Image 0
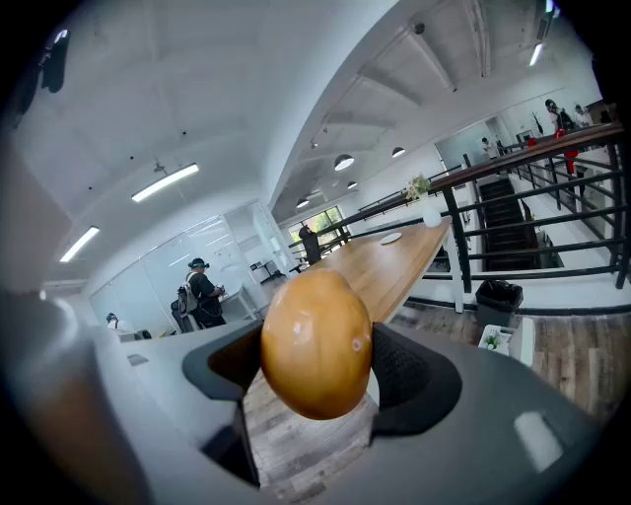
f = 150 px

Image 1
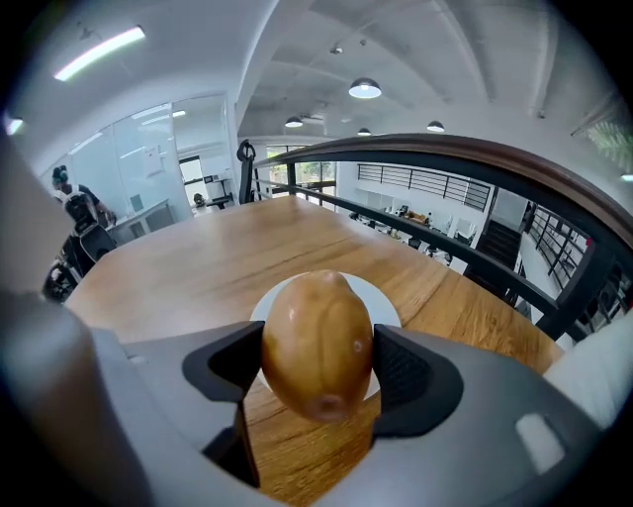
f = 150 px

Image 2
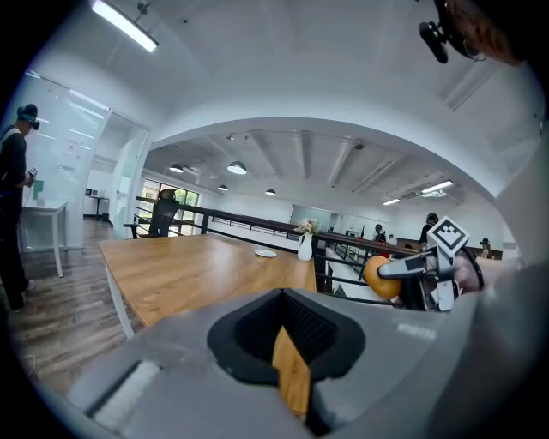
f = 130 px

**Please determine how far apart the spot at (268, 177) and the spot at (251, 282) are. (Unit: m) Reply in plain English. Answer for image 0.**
From the spot at (268, 177) to the spot at (251, 282) it is 2.43 m.

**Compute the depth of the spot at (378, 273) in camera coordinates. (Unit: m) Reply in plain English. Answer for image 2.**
The range from the camera to the spot at (378, 273) is 0.18 m.

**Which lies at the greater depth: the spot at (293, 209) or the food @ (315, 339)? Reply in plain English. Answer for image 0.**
Comparing the spot at (293, 209) with the food @ (315, 339), the object at greater depth is the spot at (293, 209).

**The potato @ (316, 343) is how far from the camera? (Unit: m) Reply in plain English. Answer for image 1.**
By my estimate, the potato @ (316, 343) is 0.07 m from the camera.

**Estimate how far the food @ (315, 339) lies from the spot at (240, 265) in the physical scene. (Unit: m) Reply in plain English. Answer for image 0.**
The distance separating the spot at (240, 265) and the food @ (315, 339) is roughly 3.70 m.

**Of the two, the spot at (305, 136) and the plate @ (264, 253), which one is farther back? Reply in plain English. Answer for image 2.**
Comparing the plate @ (264, 253) and the spot at (305, 136), the more distant object is the spot at (305, 136).

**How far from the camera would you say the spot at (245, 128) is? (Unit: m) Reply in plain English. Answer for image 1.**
The spot at (245, 128) has a depth from the camera of 3.78 m.

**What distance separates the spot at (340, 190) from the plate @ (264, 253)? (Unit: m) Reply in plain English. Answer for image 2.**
distance from the spot at (340, 190) to the plate @ (264, 253) is roughly 6.04 m

